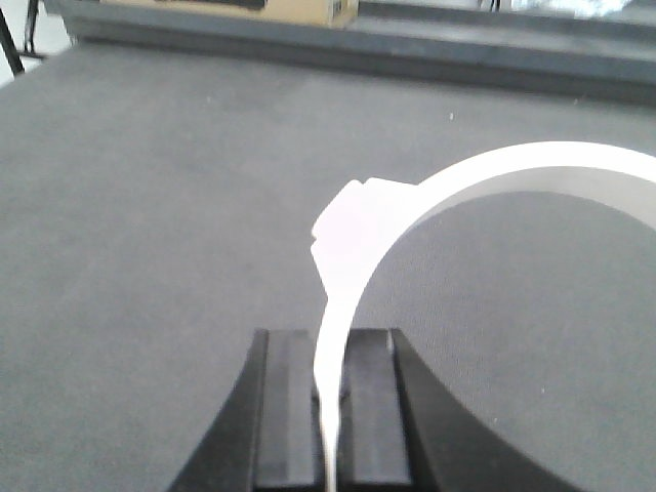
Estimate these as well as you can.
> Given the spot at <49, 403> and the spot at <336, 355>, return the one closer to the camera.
spot at <336, 355>
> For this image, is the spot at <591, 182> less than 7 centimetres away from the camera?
nope
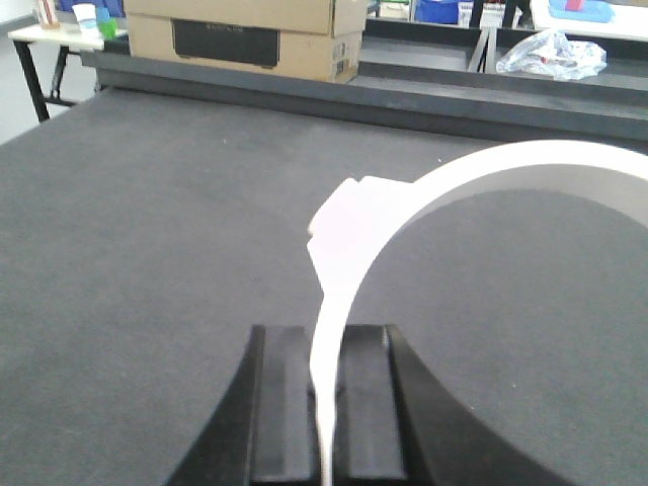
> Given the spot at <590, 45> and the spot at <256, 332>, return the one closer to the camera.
spot at <256, 332>
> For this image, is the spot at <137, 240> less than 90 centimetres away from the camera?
yep
